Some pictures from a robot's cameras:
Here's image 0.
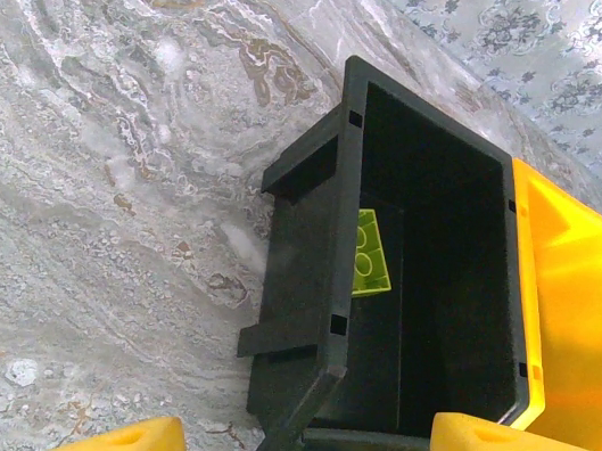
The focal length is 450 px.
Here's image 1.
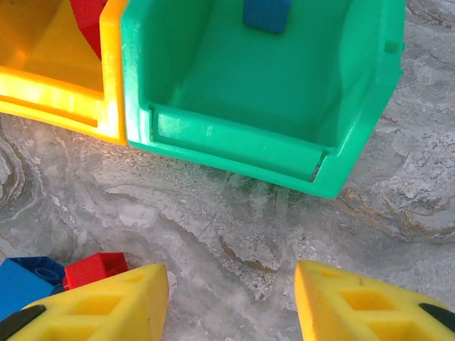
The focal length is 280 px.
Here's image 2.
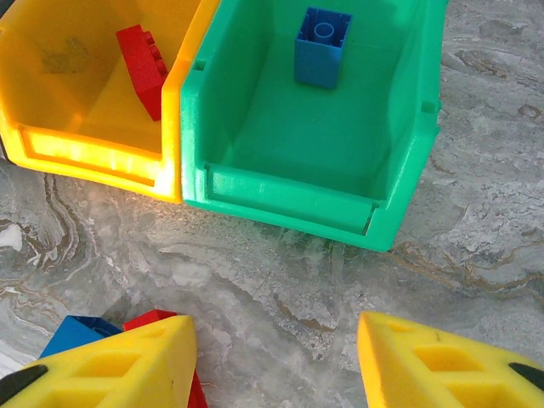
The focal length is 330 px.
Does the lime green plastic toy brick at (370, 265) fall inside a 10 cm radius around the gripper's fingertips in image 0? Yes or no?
No.

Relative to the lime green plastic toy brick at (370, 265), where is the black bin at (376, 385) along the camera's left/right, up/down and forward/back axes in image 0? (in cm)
Right by 0.5 cm, down by 6.9 cm, forward by 1.2 cm.

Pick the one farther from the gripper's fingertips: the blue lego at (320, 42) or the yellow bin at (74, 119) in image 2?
The yellow bin.

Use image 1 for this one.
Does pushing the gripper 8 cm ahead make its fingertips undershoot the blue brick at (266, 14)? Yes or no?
Yes.

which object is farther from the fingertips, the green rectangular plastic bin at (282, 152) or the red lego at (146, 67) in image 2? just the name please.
The red lego.

